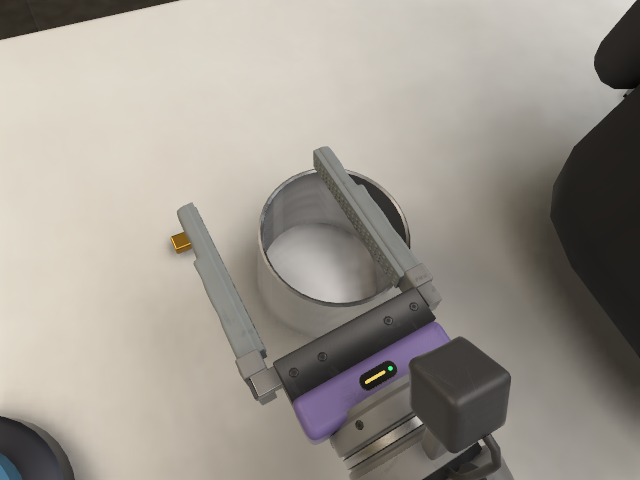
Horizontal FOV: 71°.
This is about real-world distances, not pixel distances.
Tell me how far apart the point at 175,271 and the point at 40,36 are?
291mm

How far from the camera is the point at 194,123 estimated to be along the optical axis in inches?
16.77

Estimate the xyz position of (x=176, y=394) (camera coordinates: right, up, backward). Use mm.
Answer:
(-104, -112, -325)

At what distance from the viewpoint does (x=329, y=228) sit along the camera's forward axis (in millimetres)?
395

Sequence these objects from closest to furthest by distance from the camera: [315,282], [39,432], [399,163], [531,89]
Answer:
[39,432] → [315,282] → [399,163] → [531,89]

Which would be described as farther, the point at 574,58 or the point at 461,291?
the point at 574,58

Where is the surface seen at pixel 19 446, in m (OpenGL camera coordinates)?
(-0.188, -0.130, -0.280)

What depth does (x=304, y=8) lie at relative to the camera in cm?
51.2

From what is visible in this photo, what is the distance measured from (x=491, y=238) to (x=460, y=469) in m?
0.28

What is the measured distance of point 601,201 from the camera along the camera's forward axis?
1.012 feet

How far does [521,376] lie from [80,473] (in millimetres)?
333

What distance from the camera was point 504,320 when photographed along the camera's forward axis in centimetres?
38.3

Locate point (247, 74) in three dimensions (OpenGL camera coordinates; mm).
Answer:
(-75, 170, -460)

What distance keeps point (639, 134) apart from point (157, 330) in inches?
13.94

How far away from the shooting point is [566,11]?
0.57 meters

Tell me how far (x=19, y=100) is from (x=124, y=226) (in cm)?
16.7

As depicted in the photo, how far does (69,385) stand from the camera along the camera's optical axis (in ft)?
1.04

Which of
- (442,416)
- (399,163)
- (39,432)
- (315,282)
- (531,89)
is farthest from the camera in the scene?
(531,89)

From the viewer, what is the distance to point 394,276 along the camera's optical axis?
248 millimetres

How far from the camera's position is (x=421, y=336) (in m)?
0.21

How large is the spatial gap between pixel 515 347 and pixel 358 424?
0.23 metres

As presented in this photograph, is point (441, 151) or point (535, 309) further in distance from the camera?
point (441, 151)

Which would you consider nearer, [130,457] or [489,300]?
[130,457]
